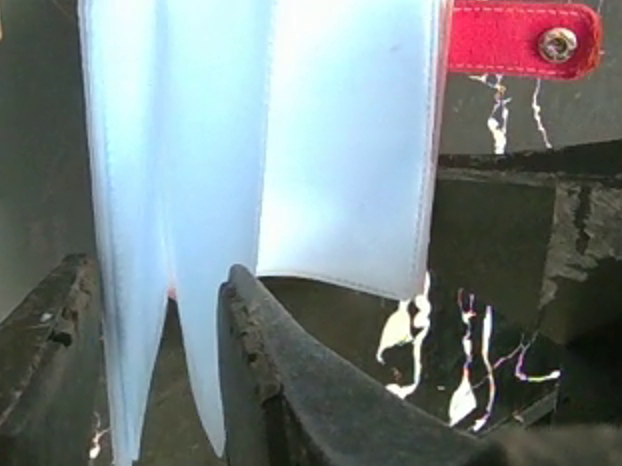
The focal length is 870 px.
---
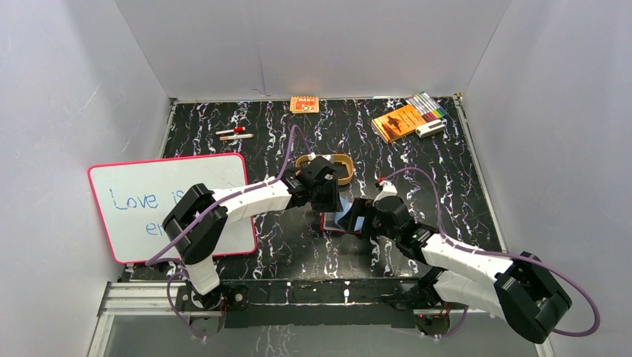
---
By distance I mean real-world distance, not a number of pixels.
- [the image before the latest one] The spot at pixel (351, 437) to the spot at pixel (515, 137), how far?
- Roughly 23.1 centimetres.
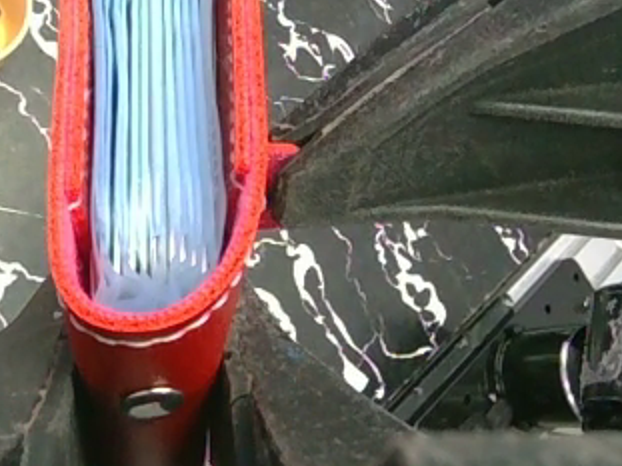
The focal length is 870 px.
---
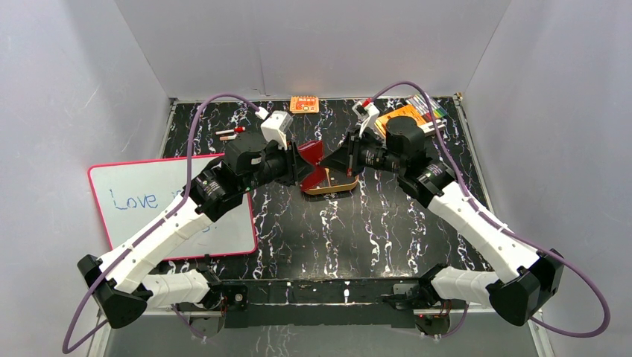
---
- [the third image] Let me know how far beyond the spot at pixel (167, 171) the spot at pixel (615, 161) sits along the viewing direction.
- My estimate is 7.1 centimetres.
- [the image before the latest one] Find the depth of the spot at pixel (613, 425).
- I'd estimate 50.3 centimetres.
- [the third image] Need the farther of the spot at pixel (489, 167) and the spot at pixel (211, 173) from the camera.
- The spot at pixel (489, 167) is more distant.
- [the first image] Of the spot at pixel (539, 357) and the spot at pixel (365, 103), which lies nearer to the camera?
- It looks like the spot at pixel (365, 103) is nearer.
